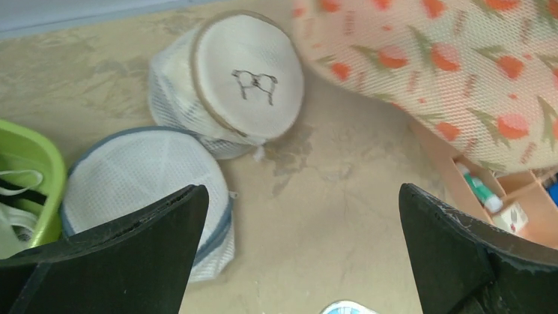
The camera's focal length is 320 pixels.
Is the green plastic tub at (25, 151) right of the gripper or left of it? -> Looks like left.
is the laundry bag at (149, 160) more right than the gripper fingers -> Nope
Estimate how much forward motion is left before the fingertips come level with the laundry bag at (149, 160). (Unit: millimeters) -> Around 141 millimeters forward.
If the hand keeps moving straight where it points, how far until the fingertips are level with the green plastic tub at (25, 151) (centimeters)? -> About 13.3 centimeters.
